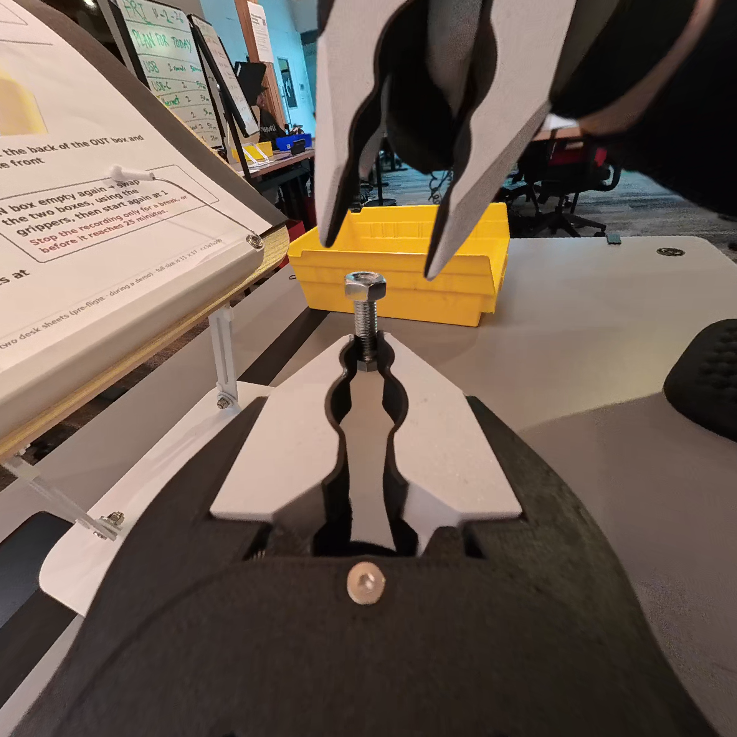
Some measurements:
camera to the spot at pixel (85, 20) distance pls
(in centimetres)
487.8 centimetres

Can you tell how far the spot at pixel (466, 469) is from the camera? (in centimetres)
7.2 centimetres

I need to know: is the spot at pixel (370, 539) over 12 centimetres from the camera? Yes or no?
yes

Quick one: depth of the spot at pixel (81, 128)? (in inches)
7.9 inches

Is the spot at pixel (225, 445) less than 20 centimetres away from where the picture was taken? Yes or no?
yes

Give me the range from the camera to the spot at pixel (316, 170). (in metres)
0.110 metres

